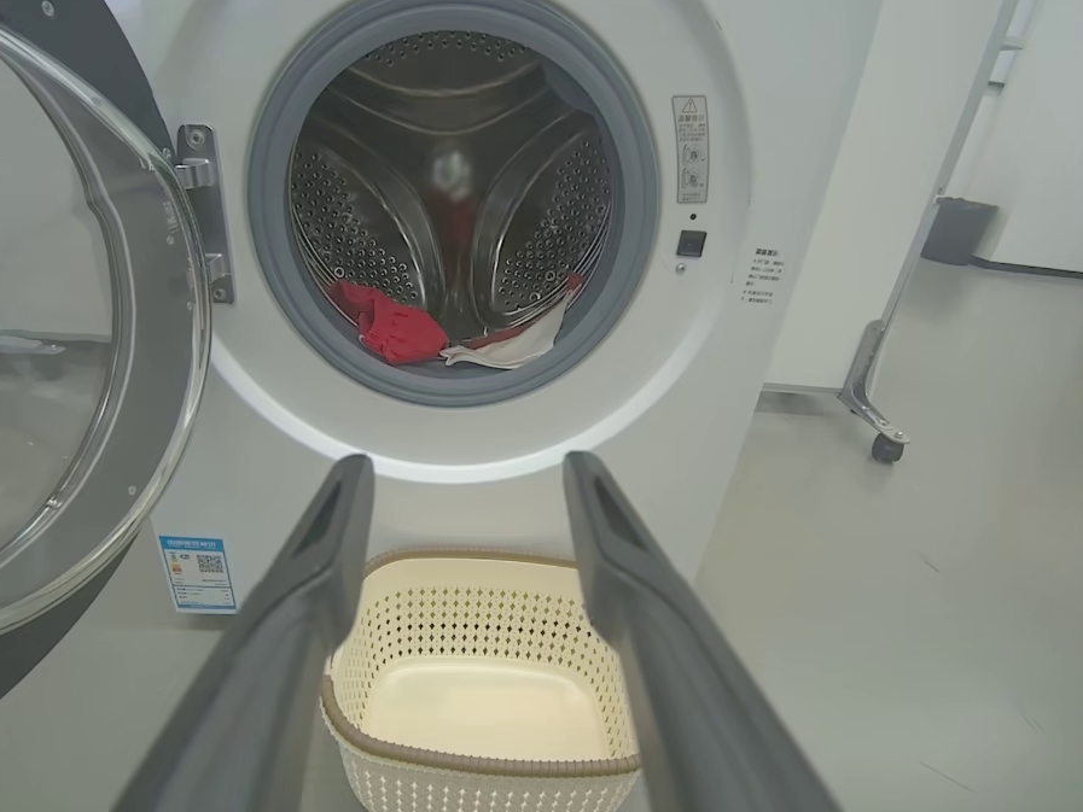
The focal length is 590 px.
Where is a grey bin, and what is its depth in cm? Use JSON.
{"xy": [964, 216], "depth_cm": 256.0}
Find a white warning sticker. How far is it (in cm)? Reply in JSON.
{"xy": [690, 107], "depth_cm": 42.7}
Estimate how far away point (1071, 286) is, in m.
2.780
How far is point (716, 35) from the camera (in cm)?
39.4
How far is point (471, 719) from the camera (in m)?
0.556
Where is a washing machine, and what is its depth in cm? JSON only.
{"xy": [378, 188], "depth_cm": 72.4}
